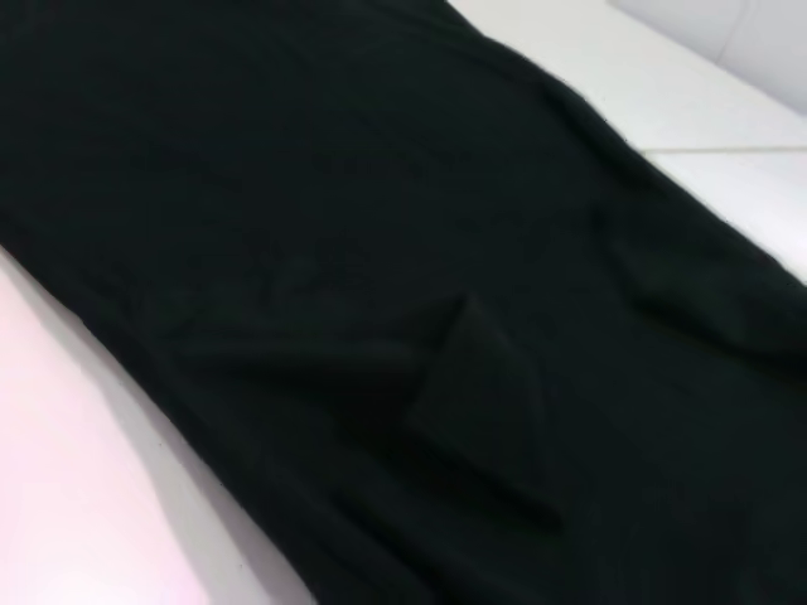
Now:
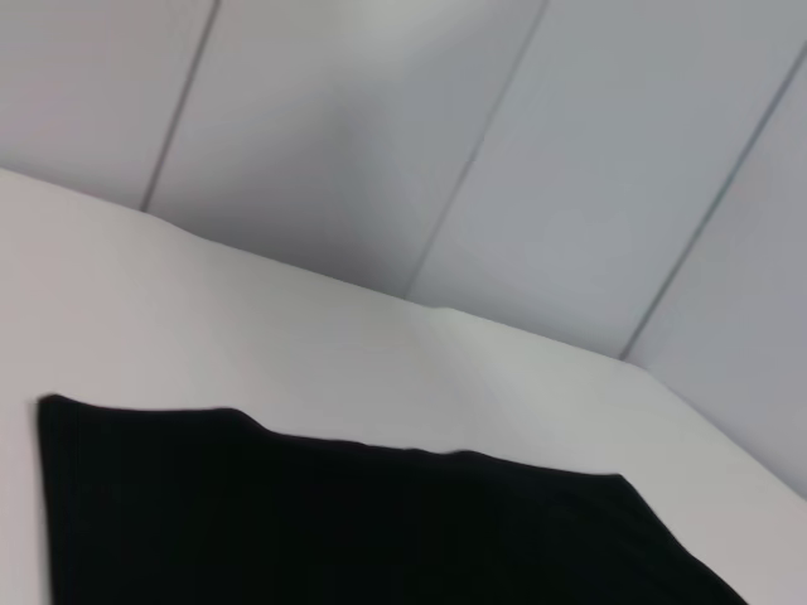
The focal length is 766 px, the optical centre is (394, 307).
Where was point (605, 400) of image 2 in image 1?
out of view
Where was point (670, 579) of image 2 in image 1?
[548, 96]
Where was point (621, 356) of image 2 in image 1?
out of view
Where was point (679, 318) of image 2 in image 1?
out of view
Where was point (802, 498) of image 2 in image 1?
[685, 49]
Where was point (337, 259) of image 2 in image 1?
out of view
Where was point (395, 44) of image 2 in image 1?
out of view
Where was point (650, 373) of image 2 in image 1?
out of view
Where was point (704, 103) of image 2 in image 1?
out of view
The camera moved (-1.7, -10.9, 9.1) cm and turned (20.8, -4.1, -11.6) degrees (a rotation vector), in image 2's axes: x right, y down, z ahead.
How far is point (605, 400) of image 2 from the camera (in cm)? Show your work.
Match in image 1: out of view, so can't triangulate
Estimated depth ≈ 97.1 cm
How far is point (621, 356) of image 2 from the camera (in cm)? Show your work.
Match in image 1: out of view, so can't triangulate
Estimated depth ≈ 121.7 cm
